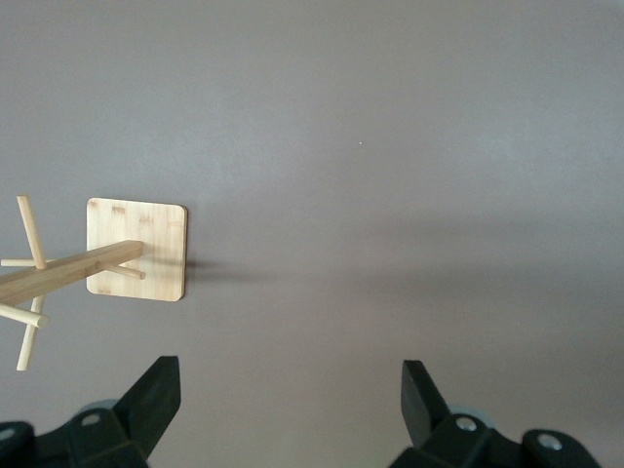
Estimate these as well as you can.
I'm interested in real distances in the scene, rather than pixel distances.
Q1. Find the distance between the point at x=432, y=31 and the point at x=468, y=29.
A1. Approx. 5.5 cm.

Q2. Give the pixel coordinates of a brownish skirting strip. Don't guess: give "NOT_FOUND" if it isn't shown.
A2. NOT_FOUND

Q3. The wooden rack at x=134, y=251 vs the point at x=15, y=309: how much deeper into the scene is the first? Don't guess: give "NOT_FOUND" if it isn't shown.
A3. Approx. 25.8 cm.

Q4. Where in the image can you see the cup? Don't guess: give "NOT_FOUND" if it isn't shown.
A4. NOT_FOUND

